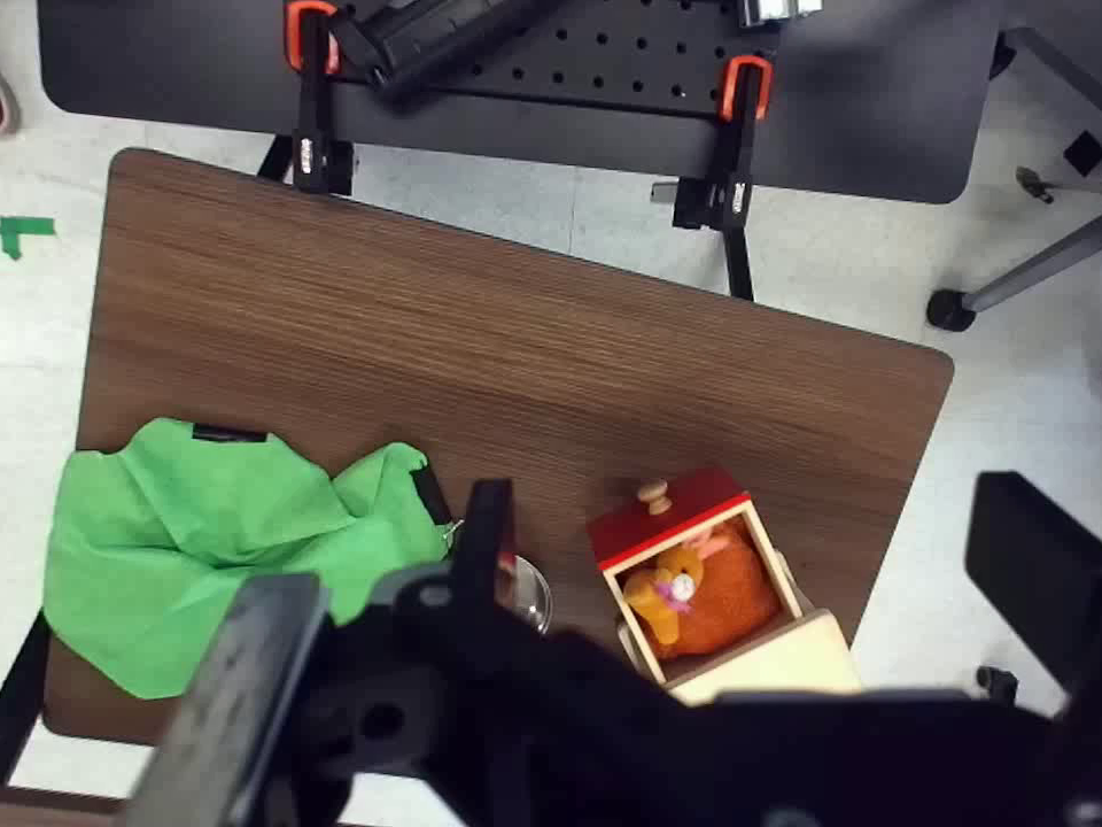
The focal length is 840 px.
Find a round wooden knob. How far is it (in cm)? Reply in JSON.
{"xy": [653, 492], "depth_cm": 63.8}
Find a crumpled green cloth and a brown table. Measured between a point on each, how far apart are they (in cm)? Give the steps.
Crumpled green cloth: at (214, 550), depth ≈ 61.8 cm
Brown table: at (466, 356), depth ≈ 61.3 cm
Offset in the image plane ≈ 23.4 cm
Depth offset = 61.8 - 61.3 = 0.5 cm
Distance = sqrt(offset in the image plane^2 + depth offset^2) = sqrt(23.4^2 + 0.5^2) = 23.4 cm
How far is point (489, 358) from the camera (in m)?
0.616
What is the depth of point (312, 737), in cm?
9.0
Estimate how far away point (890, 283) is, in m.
1.310
